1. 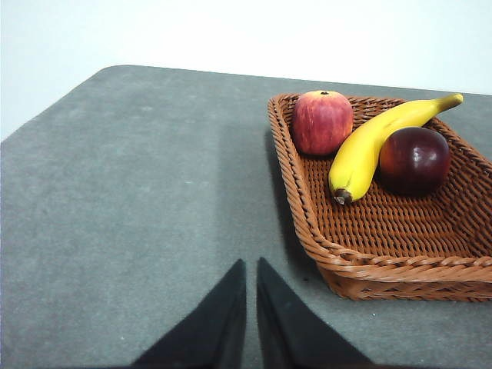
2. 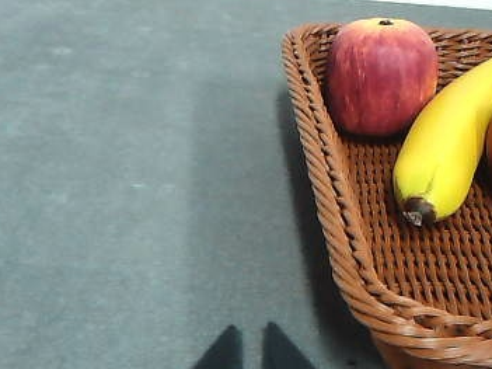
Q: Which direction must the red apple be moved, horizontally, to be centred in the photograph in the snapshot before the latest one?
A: left
